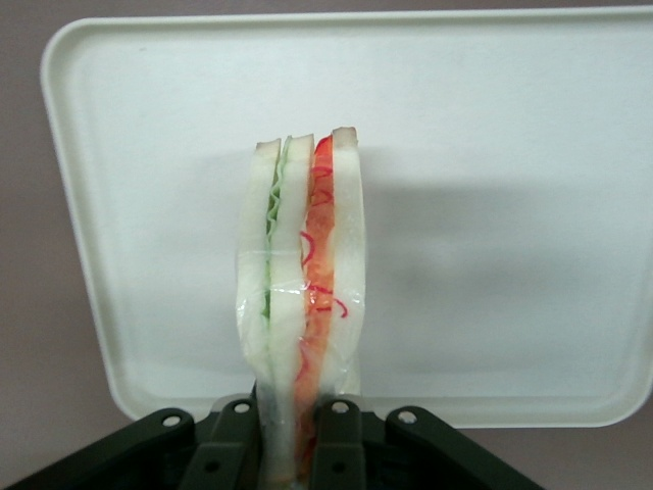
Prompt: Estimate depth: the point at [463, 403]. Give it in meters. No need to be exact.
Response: Roughly 0.29 m from the viewpoint.

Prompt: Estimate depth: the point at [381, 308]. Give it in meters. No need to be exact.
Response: Roughly 0.27 m from the viewpoint.

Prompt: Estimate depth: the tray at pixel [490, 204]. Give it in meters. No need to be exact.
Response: Roughly 0.24 m from the viewpoint.

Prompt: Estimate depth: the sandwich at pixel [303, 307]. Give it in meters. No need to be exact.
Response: Roughly 0.13 m from the viewpoint.

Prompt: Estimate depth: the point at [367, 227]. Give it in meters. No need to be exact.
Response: Roughly 0.25 m from the viewpoint.

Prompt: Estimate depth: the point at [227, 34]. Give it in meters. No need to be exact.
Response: Roughly 0.22 m from the viewpoint.

